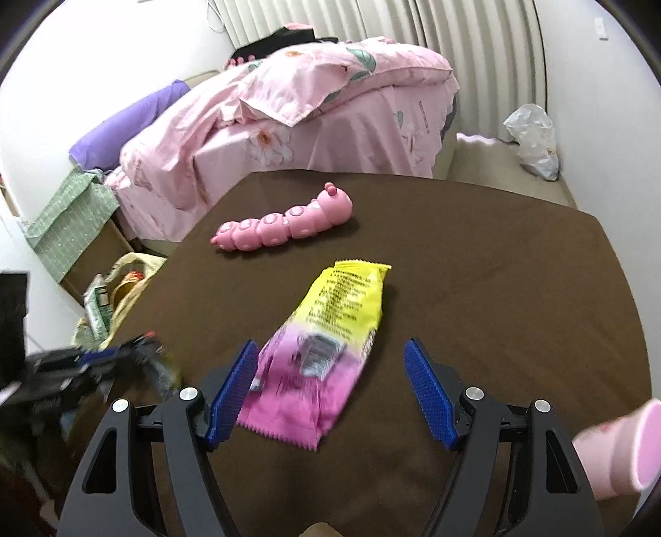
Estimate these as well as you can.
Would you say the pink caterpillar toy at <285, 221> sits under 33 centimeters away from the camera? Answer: Yep
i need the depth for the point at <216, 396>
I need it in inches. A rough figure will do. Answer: 3 inches
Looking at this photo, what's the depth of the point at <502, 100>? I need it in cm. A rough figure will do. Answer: 119 centimeters
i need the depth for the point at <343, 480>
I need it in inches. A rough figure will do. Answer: 4 inches
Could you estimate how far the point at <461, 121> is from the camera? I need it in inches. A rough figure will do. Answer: 59 inches
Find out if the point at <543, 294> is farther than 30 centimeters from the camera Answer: Nope
